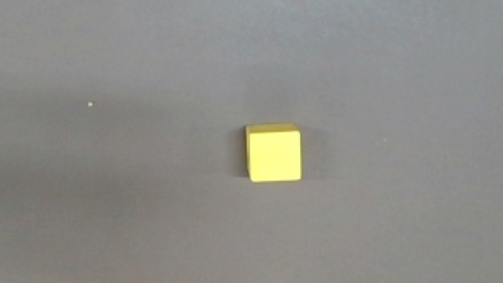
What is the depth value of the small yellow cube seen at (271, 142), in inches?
23.5 inches

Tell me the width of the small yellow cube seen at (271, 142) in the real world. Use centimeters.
5.2 centimeters

